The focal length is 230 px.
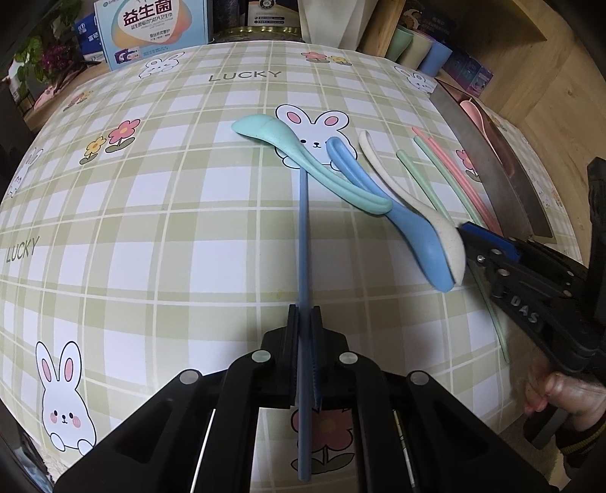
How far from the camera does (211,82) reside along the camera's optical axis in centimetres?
21.5

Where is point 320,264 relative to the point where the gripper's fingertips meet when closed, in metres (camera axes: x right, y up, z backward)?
(0.012, 0.027, -0.014)

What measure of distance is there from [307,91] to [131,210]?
0.720ft

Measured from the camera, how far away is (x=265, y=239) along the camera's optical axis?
146mm

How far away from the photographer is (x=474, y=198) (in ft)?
0.62

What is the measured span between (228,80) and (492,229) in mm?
345

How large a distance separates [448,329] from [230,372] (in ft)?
0.49

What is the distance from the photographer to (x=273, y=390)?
0.07 m

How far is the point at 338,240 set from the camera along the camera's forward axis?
15.3cm

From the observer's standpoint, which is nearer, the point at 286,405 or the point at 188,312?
the point at 286,405

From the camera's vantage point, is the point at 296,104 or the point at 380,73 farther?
the point at 380,73

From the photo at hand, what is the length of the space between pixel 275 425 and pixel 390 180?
0.19 metres

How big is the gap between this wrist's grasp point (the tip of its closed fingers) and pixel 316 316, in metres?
0.02

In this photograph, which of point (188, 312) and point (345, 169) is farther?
point (345, 169)

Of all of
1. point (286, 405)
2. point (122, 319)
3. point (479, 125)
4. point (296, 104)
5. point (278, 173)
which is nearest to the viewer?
point (286, 405)

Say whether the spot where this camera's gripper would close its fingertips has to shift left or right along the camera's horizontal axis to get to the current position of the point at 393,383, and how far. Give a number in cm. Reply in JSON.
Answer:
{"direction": "right", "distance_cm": 3.3}

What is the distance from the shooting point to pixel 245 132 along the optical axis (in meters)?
0.17

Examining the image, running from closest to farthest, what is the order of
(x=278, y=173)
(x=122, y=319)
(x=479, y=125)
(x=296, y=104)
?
(x=122, y=319)
(x=278, y=173)
(x=296, y=104)
(x=479, y=125)

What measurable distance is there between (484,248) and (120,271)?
0.25 m

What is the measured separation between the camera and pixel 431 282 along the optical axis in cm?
14.8

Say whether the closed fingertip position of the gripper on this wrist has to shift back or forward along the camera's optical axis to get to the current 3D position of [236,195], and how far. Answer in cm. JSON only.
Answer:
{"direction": "forward", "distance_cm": 2.5}

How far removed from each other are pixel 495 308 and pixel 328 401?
0.609 feet

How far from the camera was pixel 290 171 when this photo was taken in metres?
0.17

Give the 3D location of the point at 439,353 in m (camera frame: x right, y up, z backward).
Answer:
(0.097, -0.071, -0.132)

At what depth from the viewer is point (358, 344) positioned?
5.08 inches

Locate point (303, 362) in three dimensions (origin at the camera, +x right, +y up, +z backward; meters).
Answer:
(0.001, -0.059, -0.116)

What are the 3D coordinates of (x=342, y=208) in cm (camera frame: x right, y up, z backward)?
(2.9, 3.2, -16.3)
